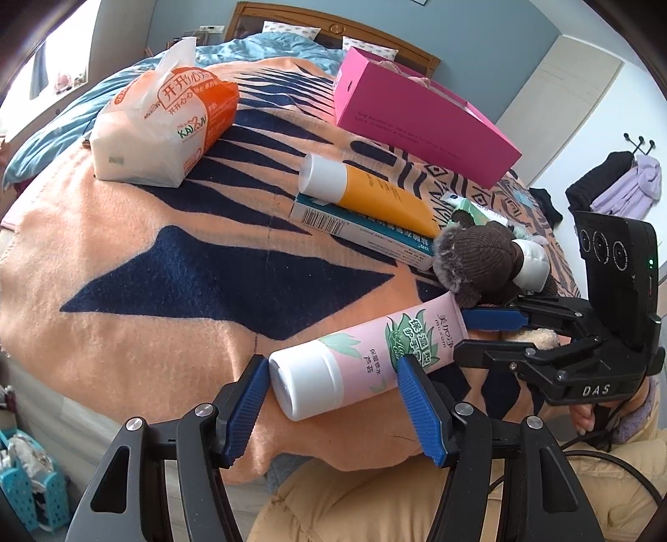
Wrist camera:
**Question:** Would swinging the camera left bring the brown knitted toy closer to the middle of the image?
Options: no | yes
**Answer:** no

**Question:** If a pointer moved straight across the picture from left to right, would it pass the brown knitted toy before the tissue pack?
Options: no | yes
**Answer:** no

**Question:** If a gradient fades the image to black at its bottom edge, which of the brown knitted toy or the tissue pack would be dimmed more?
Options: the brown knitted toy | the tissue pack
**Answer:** the brown knitted toy

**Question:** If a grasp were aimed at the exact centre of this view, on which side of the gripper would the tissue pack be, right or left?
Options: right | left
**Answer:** left

